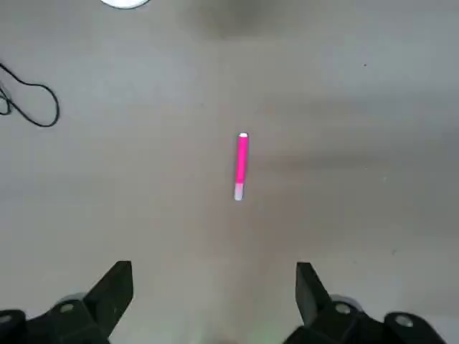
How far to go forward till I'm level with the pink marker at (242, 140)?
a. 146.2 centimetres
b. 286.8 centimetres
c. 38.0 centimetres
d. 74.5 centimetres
c
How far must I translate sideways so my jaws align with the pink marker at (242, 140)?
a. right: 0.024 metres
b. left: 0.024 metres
a
